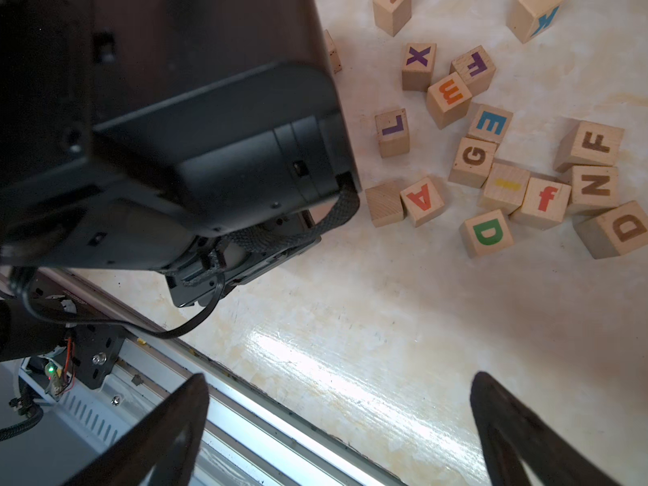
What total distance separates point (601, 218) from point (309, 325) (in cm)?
25.6

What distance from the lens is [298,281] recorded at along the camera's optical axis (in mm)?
290

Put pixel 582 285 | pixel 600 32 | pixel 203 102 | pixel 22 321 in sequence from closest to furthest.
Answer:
1. pixel 203 102
2. pixel 582 285
3. pixel 600 32
4. pixel 22 321

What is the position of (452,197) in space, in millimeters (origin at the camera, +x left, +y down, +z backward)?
(-125, -41, -257)

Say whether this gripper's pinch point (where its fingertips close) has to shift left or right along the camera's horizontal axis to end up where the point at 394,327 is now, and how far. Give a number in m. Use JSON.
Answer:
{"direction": "right", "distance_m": 0.062}

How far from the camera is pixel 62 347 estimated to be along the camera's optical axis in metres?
0.351

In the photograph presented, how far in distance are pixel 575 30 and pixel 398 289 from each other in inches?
11.44

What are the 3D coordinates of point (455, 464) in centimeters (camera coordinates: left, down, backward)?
(-10.9, 17.0, -22.4)

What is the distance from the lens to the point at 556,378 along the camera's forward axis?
212mm

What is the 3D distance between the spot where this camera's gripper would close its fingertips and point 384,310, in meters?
0.172

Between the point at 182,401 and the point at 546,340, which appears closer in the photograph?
the point at 182,401

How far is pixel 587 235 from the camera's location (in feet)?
0.695

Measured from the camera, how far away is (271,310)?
0.964ft

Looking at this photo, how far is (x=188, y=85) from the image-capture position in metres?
0.057

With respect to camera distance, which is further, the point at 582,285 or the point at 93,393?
the point at 93,393

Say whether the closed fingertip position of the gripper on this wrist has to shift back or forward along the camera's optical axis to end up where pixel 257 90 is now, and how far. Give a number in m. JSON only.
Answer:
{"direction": "back", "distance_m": 0.036}

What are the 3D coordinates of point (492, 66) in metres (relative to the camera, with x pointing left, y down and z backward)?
(-0.154, -0.150, -0.236)

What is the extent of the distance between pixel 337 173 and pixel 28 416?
1.631 ft

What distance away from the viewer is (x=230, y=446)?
0.932ft

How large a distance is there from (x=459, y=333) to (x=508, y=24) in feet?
0.965

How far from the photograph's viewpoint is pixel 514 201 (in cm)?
21.4

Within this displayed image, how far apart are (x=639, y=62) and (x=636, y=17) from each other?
0.145 ft

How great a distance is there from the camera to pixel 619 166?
220 millimetres

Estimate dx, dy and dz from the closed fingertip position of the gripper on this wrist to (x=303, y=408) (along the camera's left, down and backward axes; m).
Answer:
(0.024, 0.100, -0.172)

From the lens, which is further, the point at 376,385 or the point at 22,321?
the point at 22,321

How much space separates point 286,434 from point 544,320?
252mm

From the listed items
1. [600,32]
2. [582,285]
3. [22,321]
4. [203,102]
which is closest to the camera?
[203,102]
